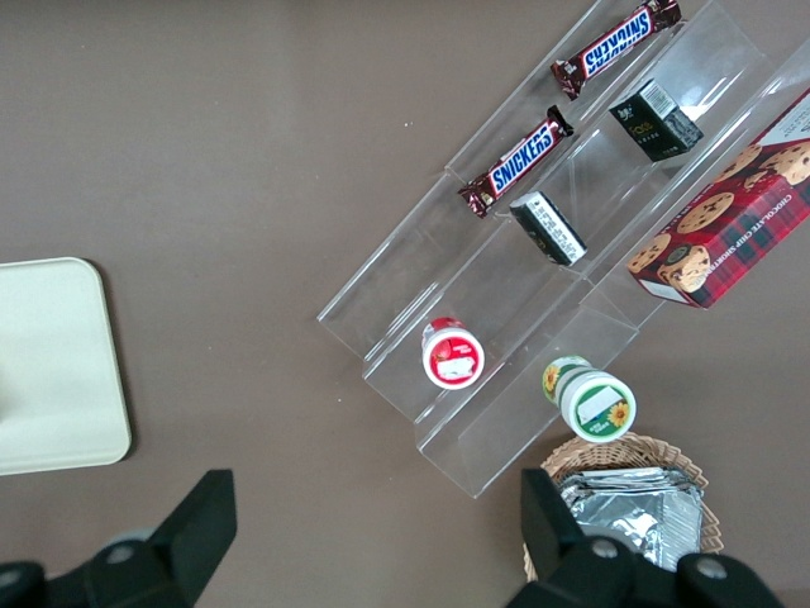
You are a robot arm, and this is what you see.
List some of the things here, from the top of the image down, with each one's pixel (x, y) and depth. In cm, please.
1. small black box: [654, 120]; 43.1 cm
2. brown chocolate bar: [486, 189]; 50.9 cm
3. clear acrylic tiered shelf: [527, 312]; 60.7 cm
4. white red-lidded container: [453, 357]; 39.2 cm
5. white green-lidded container: [596, 404]; 36.6 cm
6. wicker basket: [632, 450]; 61.9 cm

